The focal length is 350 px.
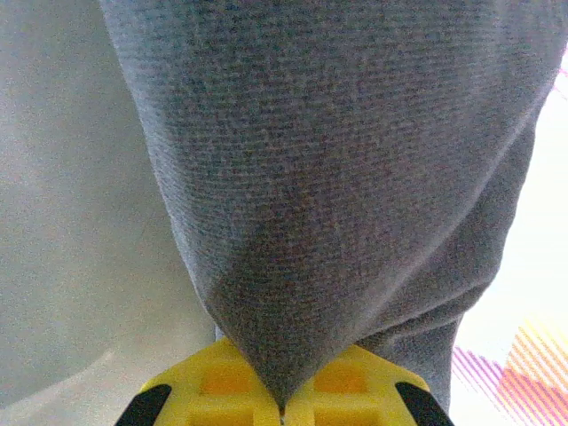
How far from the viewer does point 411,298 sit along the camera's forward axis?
8.9 centimetres

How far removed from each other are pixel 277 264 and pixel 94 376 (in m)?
0.06

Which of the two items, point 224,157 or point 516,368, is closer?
point 224,157

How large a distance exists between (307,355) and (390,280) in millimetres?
23

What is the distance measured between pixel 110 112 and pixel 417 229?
2.66 inches

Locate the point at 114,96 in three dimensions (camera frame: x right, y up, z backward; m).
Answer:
(-0.033, 0.024, -0.069)

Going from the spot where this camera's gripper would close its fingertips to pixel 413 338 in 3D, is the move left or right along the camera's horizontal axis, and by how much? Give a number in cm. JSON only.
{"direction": "right", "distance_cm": 4.0}

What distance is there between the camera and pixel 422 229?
7.4 cm

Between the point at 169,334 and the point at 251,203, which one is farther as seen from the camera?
the point at 169,334

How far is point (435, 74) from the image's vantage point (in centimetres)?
6.2

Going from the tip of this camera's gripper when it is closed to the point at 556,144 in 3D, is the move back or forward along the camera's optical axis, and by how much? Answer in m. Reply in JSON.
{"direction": "forward", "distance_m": 0.165}

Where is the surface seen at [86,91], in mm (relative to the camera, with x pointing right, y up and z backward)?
(-36, 23, -65)

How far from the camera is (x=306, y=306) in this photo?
0.209 ft

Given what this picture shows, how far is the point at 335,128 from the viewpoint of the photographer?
5.6cm

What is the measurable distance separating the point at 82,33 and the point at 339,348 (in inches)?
3.06

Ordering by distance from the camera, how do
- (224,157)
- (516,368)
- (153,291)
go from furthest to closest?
1. (516,368)
2. (153,291)
3. (224,157)

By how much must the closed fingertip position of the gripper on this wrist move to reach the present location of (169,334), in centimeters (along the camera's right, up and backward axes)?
(-3.1, 0.1, -0.5)

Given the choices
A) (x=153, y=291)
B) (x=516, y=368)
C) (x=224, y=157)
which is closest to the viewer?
(x=224, y=157)

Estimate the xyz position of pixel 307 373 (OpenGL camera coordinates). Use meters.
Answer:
(0.005, -0.030, -0.067)

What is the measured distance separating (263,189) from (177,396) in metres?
0.04

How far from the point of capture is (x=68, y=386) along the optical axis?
7.8 centimetres

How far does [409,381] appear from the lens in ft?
0.21

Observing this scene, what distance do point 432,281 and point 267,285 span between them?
52 mm

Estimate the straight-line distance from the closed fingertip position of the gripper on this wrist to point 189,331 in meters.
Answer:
0.03

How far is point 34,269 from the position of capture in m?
0.07

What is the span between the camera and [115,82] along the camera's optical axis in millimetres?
69
